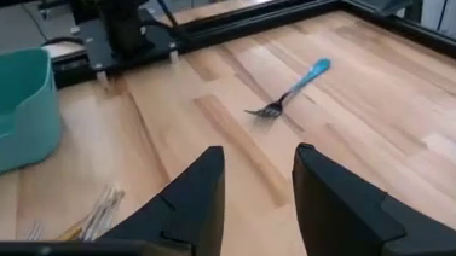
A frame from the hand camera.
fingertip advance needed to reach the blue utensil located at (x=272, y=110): 31.3 centimetres
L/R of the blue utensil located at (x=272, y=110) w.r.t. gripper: right
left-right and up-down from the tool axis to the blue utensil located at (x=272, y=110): right: 4.1 centimetres, then down: 11.9 centimetres
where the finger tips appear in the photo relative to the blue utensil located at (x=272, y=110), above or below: below
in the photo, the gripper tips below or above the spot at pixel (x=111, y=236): above
